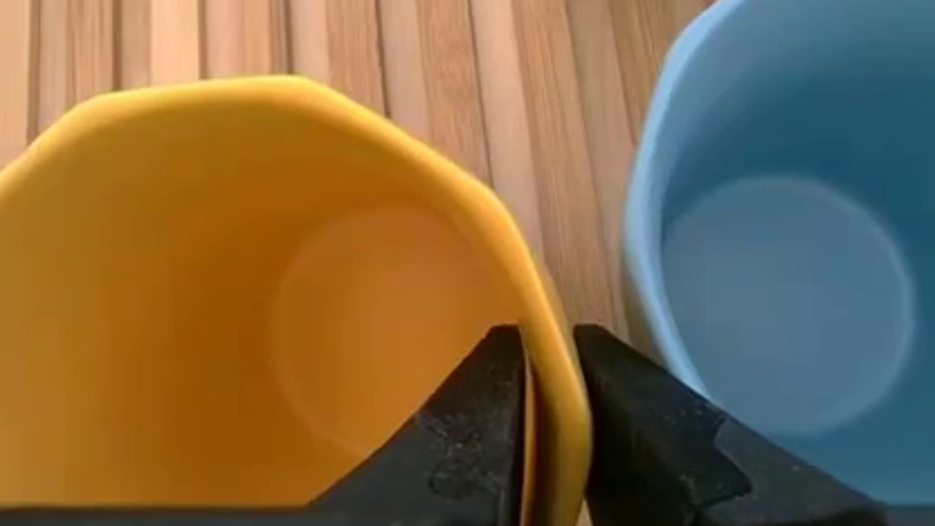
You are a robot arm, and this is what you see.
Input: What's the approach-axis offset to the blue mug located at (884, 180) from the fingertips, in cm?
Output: 5.8 centimeters
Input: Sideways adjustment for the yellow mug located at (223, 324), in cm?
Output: left by 6.1 centimeters
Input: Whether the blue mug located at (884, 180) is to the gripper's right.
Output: yep
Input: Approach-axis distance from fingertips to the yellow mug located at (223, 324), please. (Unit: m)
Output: 0.030 meters
